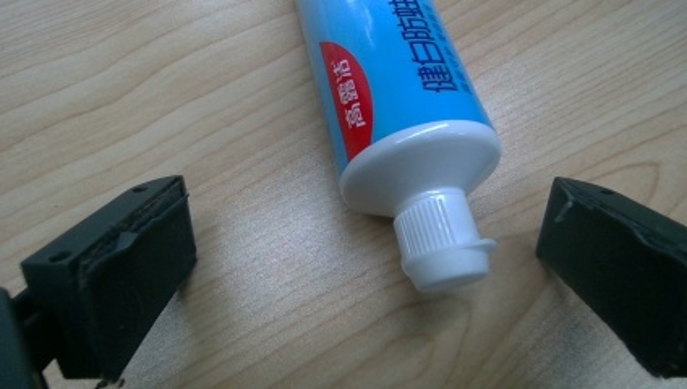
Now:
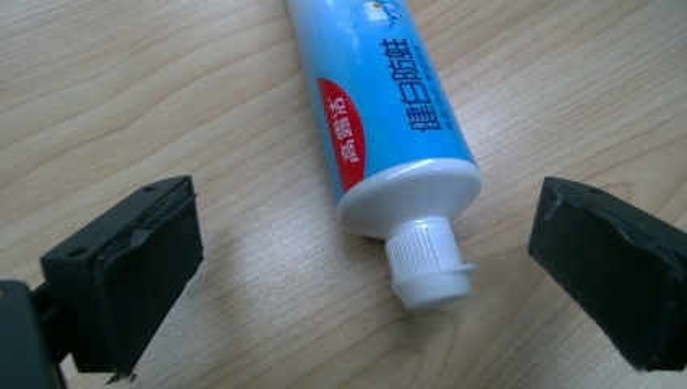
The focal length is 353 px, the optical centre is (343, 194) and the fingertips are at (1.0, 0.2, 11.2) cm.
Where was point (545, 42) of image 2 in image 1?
[562, 16]
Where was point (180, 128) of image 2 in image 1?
[173, 103]
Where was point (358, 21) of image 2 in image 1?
out of view
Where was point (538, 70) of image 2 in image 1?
[556, 44]
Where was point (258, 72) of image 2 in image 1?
[257, 45]
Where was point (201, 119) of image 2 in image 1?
[196, 93]
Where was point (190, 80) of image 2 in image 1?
[184, 53]
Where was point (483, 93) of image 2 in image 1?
[498, 67]
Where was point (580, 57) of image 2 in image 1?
[601, 31]
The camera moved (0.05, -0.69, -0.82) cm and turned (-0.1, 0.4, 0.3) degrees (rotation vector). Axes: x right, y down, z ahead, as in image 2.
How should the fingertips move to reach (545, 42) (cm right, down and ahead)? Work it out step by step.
Match in image 1: (562, 16)
Lens distortion: small
With the camera's turn undone = (562, 16) rotated by (0.1, -0.4, -0.3) degrees = (558, 15)
Disparity in y = 15 - 42 = -27 px
Pixels from centre = 15 - 194 = -179 px
Depth = (focal length * move down - pixels from centre * move ahead) / disparity = (353 * (-0.69) - (-179) * (-0.82)) / (-27) = (-243.57 - 146.78) / (-27) = -390.35 / (-27) = 14.5 cm
Right of the camera = (x - centre x) * depth / focal length = (545 - 343) * 14.5 / 353 = 8.3 cm
Down from the camera = (y - centre y) * depth / focal length = (42 - 194) * 14.5 / 353 = -6.2 cm
From the fingertips = (right, down, depth) - fingertips = (8.3, -6.2, 14.5) - (1.0, 0.2, 11.2) = (7.3, -6.4, 3.3) cm
Between the fingers? no
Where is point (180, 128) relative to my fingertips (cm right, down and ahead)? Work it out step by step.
Match in image 1: (173, 103)
Lens distortion: small
With the camera's turn undone = (173, 103) rotated by (0.1, -0.4, -0.3) degrees = (169, 103)
Disparity in y = 103 - 128 = -25 px
Pixels from centre = 103 - 194 = -91 px
Depth = (focal length * move down - pixels from centre * move ahead) / disparity = (353 * (-0.69) - (-91) * (-0.82)) / (-25) = (-243.57 - 74.62) / (-25) = -318.19 / (-25) = 12.7 cm
Right of the camera = (x - centre x) * depth / focal length = (180 - 343) * 12.7 / 353 = -5.9 cm
Down from the camera = (y - centre y) * depth / focal length = (128 - 194) * 12.7 / 353 = -2.4 cm
From the fingertips = (right, down, depth) - fingertips = (-5.9, -2.4, 12.7) - (1.0, 0.2, 11.2) = (-6.9, -2.6, 1.5) cm
Between the fingers? no
